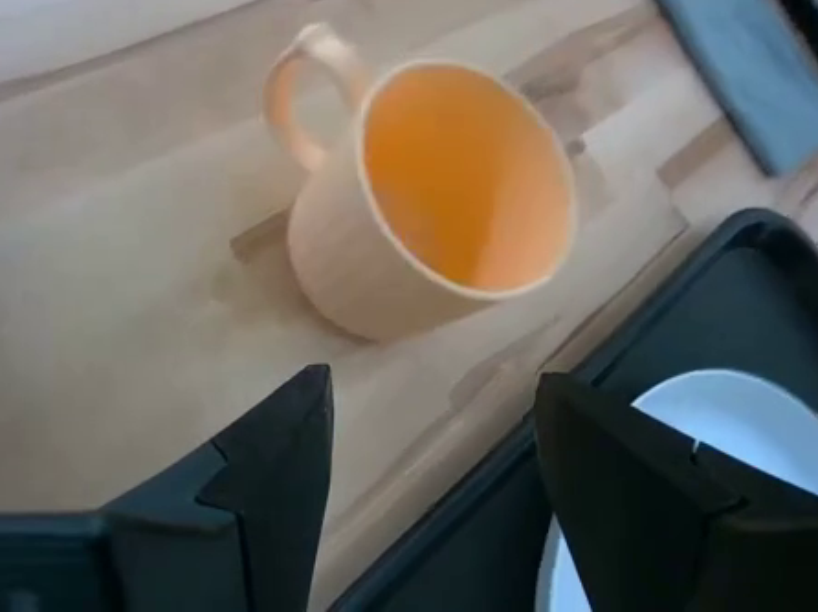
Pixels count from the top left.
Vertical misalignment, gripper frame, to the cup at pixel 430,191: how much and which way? up 0.6 centimetres
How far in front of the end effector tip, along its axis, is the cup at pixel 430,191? 16.7 centimetres
